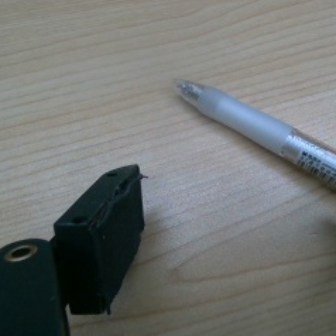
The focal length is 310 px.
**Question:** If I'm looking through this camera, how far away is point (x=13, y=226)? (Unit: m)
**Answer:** 0.118 m

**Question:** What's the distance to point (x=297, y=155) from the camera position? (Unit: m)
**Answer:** 0.108 m

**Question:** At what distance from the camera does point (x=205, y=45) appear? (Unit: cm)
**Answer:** 15.2 cm

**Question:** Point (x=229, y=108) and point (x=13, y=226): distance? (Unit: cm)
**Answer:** 9.1 cm

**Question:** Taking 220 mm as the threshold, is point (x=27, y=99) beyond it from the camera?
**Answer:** no

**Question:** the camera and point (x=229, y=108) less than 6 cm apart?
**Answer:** no

